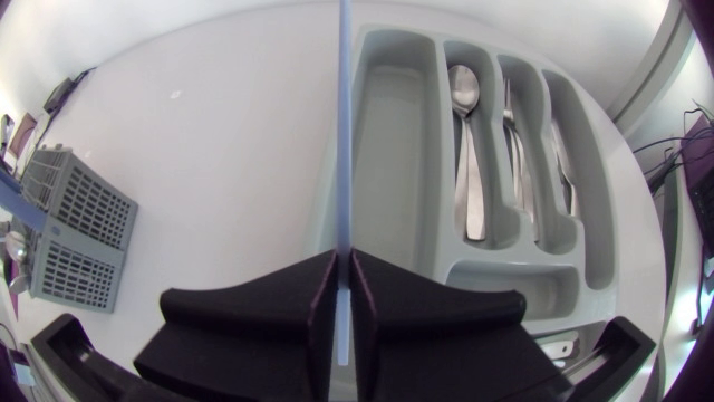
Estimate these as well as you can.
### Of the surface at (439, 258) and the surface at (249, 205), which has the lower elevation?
the surface at (249, 205)

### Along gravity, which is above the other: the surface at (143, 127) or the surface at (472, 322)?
the surface at (472, 322)

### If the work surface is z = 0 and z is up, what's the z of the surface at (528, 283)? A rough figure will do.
0.02 m

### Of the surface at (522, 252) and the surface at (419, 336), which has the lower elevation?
the surface at (522, 252)

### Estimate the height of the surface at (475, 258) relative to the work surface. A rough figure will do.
0.05 m

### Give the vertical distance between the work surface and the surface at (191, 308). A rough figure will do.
0.15 m

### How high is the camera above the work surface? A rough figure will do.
0.20 m

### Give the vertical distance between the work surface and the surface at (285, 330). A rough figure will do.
0.15 m

